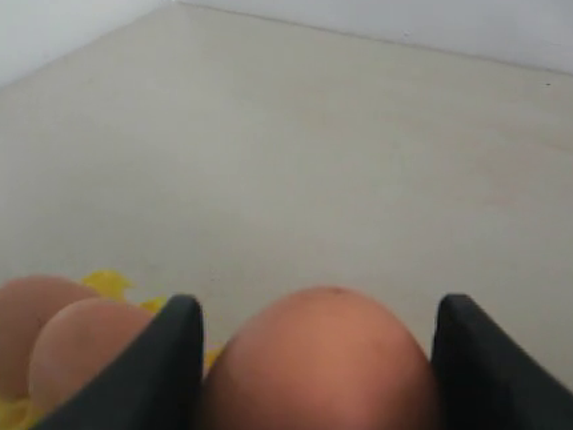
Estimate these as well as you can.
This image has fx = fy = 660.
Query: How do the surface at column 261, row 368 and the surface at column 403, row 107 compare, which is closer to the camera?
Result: The surface at column 261, row 368
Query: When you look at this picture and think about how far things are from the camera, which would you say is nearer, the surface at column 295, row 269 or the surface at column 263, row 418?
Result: The surface at column 263, row 418
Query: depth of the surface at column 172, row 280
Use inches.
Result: 12.9 inches
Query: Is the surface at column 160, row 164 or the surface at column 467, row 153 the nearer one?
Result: The surface at column 467, row 153
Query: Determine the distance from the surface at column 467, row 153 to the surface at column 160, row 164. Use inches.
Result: 8.1 inches
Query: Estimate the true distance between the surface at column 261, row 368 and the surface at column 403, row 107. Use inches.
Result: 12.3 inches
